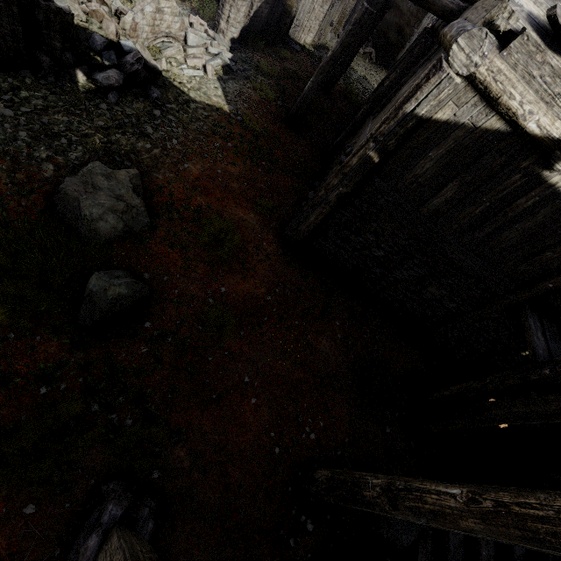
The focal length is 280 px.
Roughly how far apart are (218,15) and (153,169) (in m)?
8.34

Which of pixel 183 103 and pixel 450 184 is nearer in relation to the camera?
pixel 450 184

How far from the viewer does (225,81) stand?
32.3ft

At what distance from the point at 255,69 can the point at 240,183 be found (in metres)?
6.62

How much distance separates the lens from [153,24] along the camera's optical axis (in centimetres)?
839

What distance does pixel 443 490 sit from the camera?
301cm

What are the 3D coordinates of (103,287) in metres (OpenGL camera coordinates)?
(-2.79, -0.10, -4.43)

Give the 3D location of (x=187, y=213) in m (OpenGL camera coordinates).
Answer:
(-2.22, 1.60, -6.68)

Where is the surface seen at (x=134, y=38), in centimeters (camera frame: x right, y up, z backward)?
(-430, 715, -827)

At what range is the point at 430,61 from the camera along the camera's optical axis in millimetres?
5871

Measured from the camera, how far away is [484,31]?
4250 millimetres

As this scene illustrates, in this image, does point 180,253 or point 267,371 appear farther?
point 180,253

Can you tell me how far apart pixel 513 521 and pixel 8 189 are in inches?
332

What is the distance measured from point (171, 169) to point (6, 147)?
3.05 metres

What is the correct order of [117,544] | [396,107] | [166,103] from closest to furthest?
[117,544] → [396,107] → [166,103]

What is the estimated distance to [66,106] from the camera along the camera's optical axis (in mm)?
6527

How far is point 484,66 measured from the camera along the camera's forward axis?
4457 mm

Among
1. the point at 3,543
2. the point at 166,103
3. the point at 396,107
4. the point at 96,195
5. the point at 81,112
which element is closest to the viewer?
the point at 3,543

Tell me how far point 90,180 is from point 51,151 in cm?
117

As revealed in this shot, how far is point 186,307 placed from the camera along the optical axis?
224 inches

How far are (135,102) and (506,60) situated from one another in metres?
8.17

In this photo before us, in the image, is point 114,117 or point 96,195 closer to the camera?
point 96,195

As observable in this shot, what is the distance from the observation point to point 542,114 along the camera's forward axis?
458 centimetres
